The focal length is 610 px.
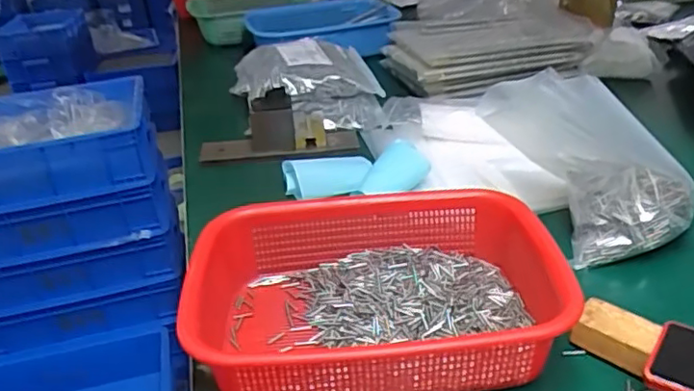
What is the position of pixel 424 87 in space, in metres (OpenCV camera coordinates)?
(0.121, -0.167, 0.951)

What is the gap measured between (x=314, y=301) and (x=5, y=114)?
923 mm

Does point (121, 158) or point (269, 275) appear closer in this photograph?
point (269, 275)

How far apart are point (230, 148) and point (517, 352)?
20.27 inches

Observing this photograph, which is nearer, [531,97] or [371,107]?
[531,97]

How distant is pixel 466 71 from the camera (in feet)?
3.099

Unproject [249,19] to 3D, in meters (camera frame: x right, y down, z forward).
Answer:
(-0.197, -0.355, 1.262)

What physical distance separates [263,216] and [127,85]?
0.834 meters

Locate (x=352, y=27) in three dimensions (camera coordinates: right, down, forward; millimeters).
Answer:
(11, -313, 1158)

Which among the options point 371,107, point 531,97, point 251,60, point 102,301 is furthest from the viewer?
point 102,301

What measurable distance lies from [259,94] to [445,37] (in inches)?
14.05

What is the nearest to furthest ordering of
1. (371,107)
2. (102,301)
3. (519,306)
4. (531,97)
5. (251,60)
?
(519,306) → (531,97) → (371,107) → (251,60) → (102,301)

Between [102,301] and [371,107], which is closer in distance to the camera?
[371,107]

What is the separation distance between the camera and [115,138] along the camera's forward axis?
1041mm

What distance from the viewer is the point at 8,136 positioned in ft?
3.760

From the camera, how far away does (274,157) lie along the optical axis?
0.809 metres

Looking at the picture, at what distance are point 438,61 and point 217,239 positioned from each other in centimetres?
53.7

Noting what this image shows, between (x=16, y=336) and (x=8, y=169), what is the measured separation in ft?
1.113

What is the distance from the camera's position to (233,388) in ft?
1.393

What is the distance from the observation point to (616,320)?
18.48 inches

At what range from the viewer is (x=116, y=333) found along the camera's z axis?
1.179 meters

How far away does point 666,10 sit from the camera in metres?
1.262

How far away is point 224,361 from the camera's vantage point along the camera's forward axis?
38.9 centimetres
